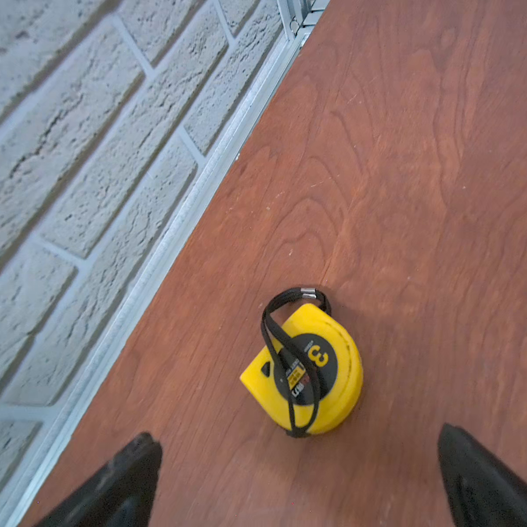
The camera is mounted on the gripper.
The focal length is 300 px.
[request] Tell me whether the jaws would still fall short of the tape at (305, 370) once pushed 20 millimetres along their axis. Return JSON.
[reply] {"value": true}
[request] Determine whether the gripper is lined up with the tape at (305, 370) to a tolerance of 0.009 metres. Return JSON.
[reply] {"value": false}
